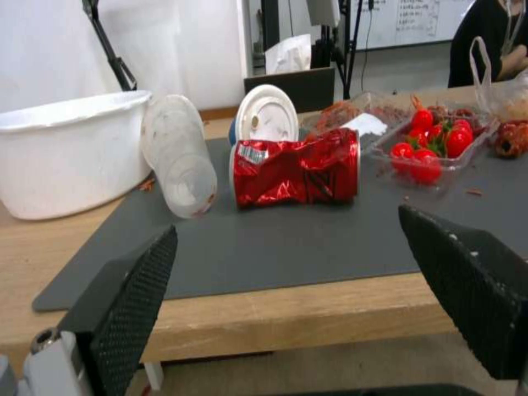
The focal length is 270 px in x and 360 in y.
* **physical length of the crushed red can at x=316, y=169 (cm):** 12.9
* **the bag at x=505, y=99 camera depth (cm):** 42.1
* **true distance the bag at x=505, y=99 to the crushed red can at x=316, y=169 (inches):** 14.8
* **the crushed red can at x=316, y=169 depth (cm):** 27.4
